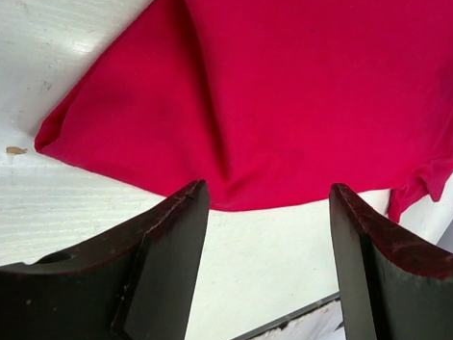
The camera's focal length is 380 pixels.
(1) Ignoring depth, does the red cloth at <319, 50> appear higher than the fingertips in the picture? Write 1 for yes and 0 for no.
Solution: 1
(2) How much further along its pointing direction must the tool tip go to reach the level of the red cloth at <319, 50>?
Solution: 12.0 centimeters
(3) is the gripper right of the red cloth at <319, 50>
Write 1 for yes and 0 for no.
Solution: 0
